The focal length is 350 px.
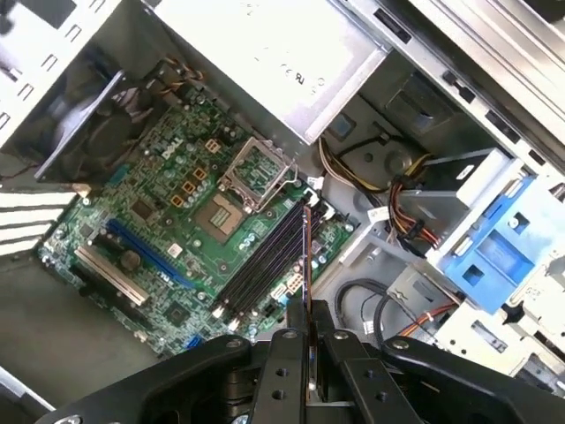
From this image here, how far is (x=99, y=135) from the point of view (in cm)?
25.2

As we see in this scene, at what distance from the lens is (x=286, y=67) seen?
8.61 inches

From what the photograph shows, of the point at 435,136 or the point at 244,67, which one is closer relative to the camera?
the point at 244,67

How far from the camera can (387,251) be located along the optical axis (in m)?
0.290

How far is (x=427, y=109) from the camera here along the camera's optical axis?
224mm

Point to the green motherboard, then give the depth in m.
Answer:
(177, 256), 0.371 m

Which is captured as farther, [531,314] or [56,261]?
[56,261]

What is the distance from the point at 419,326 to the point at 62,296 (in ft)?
1.169

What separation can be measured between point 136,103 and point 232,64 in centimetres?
9.2

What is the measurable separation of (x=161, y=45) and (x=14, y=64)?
199 millimetres

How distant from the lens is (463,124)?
235 mm

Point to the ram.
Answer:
[306, 256]

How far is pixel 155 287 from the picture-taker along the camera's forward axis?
372mm

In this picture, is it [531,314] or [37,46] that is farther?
[37,46]

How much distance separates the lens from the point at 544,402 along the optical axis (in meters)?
0.077

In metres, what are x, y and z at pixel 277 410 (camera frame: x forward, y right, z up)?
(0.075, -0.001, -0.042)

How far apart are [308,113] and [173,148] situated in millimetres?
192

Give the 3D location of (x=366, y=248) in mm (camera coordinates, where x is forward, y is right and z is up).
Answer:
(385, 92, -36)

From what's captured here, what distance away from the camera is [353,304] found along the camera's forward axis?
0.392 metres
